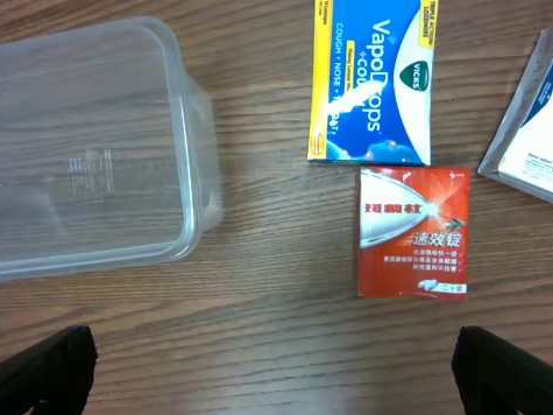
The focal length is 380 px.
Prompt: Of the right or left border of the picture, which does the red packet near (413, 197) sit nearer to?
Response: right

Prompt: Sweeping sideways from the photo's centre, which direction gets you to the edge without ever passing the container near (58, 121), right or left?
Response: right

